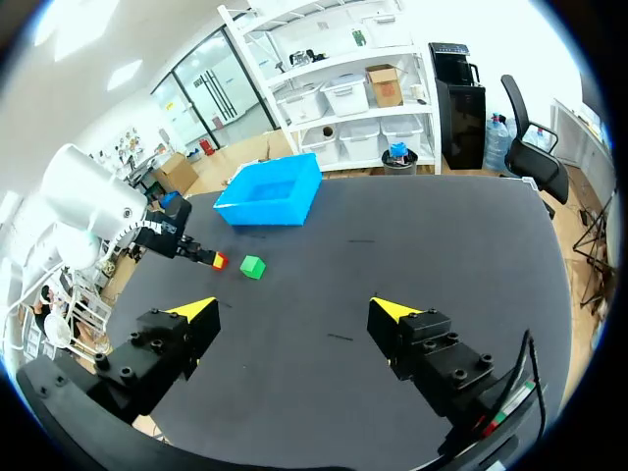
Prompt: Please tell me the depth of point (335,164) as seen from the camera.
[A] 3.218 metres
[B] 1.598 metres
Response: [B] 1.598 metres

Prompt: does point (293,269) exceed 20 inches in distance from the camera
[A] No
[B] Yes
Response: [A] No

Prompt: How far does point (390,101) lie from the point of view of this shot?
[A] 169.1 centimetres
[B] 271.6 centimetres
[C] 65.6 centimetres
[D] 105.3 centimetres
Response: [D] 105.3 centimetres

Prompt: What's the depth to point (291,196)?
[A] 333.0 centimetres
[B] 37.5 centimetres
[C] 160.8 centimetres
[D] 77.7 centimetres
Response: [B] 37.5 centimetres

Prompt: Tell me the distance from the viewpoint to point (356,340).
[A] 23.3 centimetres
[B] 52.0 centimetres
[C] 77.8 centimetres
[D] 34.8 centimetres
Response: [A] 23.3 centimetres

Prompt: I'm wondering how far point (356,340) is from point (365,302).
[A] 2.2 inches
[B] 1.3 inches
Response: [A] 2.2 inches

